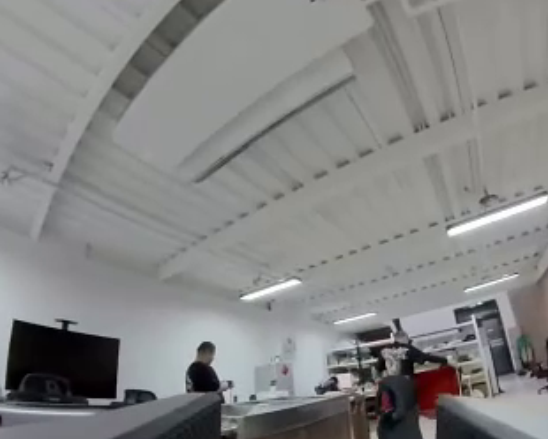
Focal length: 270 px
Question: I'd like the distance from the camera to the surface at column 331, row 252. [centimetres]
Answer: I'd estimate 391.5 centimetres.

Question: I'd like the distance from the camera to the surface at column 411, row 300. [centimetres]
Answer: I'd estimate 514.5 centimetres.

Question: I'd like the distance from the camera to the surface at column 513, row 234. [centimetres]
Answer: I'd estimate 339.0 centimetres.

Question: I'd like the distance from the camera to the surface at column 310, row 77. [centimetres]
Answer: I'd estimate 140.8 centimetres.

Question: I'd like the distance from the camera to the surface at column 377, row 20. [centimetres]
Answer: I'd estimate 136.0 centimetres.

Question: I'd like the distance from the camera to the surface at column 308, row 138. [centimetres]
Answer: I'd estimate 217.8 centimetres.

